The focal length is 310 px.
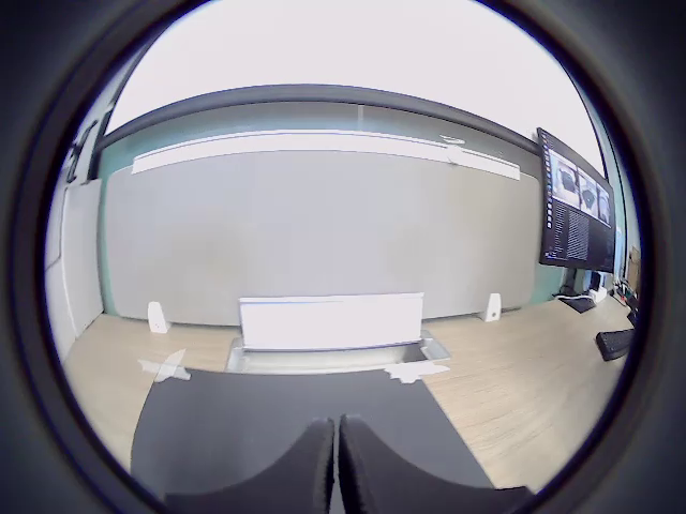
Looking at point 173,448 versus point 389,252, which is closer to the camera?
point 173,448

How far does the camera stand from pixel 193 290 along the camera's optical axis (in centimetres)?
47.1

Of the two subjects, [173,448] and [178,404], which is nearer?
[173,448]

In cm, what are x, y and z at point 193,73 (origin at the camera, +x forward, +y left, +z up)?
(37.6, 31.8, 40.2)

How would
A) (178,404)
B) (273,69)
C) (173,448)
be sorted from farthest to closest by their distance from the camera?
1. (273,69)
2. (178,404)
3. (173,448)

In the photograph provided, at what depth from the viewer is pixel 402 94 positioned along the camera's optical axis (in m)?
0.439

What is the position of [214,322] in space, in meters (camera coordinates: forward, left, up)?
(0.493, 0.236, -0.104)

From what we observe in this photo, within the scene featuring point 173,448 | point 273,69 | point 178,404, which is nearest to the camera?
point 173,448

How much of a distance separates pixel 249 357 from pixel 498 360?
16.76 inches

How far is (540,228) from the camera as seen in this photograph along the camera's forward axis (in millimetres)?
579

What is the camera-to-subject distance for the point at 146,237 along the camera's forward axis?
42.7 cm

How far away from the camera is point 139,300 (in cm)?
45.1

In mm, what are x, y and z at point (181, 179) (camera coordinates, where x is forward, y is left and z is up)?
(419, 281, 148)

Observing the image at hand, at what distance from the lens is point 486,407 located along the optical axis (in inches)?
12.09

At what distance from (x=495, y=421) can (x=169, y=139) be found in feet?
2.374

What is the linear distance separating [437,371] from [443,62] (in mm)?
610

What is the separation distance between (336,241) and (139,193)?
0.394 meters

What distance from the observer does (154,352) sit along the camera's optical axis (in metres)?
0.383

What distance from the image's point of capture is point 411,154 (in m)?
0.484

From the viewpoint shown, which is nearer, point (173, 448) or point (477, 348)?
point (173, 448)

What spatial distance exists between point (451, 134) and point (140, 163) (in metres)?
0.623

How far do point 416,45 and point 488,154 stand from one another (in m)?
0.304

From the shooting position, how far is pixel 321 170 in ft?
1.523
